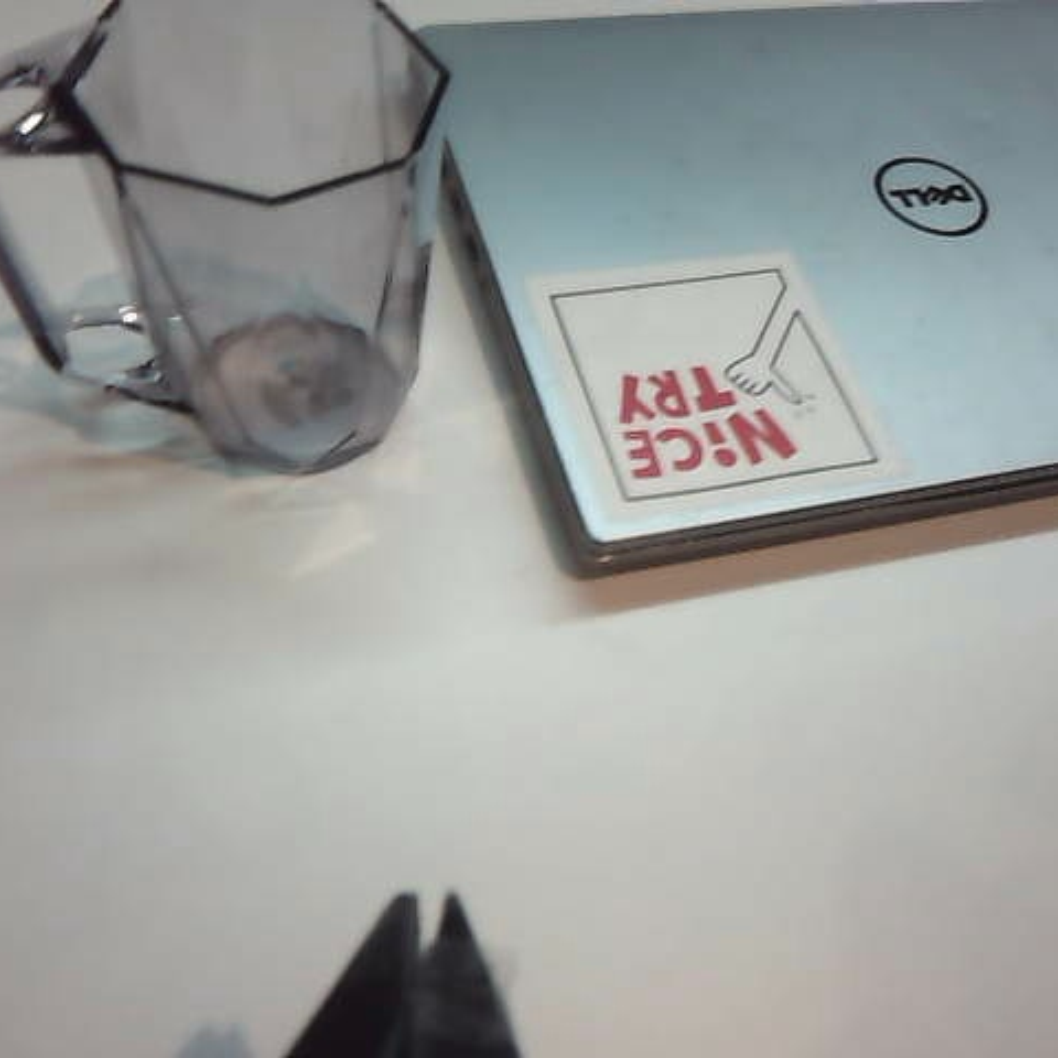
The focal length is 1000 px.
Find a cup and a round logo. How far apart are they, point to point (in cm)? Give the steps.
Cup: at (250, 133), depth: about 25.5 cm
Round logo: at (926, 192), depth: about 35.2 cm
Gap across the image: about 21.1 cm
Depth gap = 35.2 - 25.5 = 9.7 cm
Total distance = sqrt(gap across the image^2 + depth gap^2) = sqrt(21.1^2 + 9.7^2) = 23.2 cm
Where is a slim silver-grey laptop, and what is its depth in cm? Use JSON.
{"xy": [827, 270], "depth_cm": 32.4}
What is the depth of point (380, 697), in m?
0.250
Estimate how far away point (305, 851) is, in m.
0.228
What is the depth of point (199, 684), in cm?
24.6
